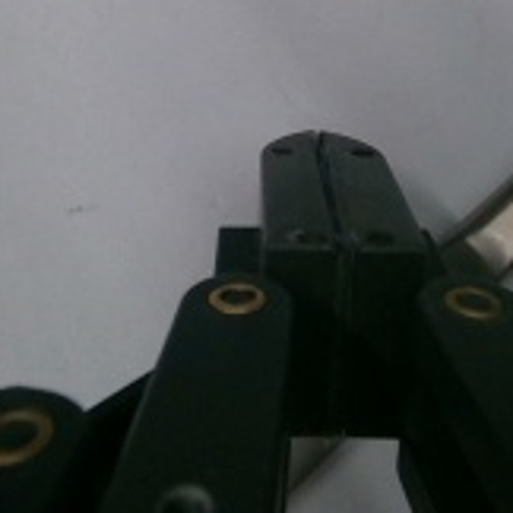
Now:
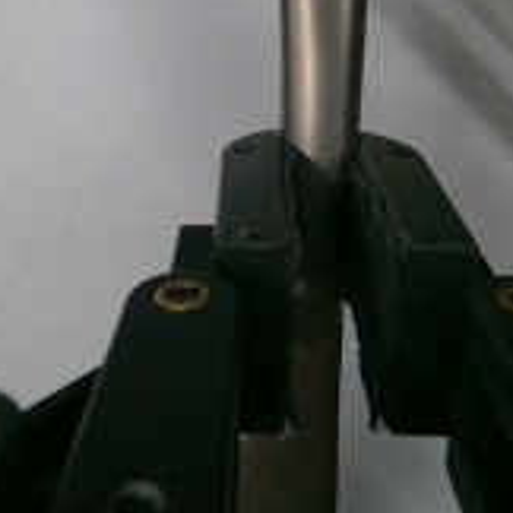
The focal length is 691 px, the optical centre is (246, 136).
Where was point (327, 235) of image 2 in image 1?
moved
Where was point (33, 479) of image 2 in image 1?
on the gripper
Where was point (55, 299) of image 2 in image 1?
hidden
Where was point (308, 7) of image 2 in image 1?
moved
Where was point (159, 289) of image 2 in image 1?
on the gripper
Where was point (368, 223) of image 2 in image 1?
on the gripper
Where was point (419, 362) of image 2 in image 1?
on the gripper
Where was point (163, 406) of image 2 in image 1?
on the gripper
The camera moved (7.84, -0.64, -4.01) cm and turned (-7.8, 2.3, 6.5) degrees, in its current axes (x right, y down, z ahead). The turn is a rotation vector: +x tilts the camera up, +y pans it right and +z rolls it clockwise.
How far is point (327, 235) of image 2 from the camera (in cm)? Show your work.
In image 1: it moved, so can't triangulate
Depth by eye ≈ 9.4 cm
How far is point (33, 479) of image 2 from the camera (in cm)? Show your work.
In image 1: it moves with the camera, so can't triangulate
Depth by eye ≈ 5.9 cm
